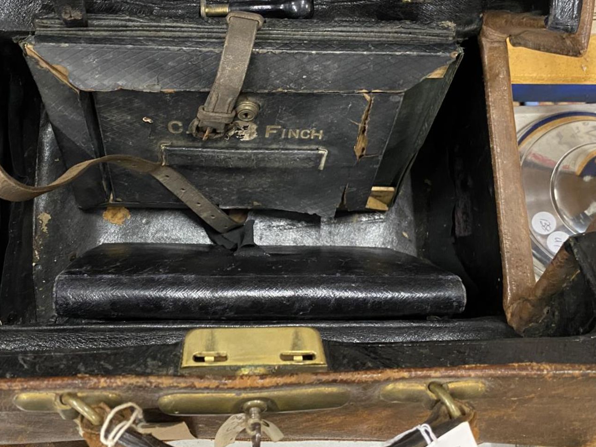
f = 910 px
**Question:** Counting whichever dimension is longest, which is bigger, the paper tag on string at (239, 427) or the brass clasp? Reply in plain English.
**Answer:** Setting the paper tag on string at (239, 427) against the brass clasp, the bigger one is the brass clasp.

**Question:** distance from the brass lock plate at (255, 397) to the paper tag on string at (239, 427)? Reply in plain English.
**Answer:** The distance of the brass lock plate at (255, 397) from the paper tag on string at (239, 427) is about 0.9 inches.

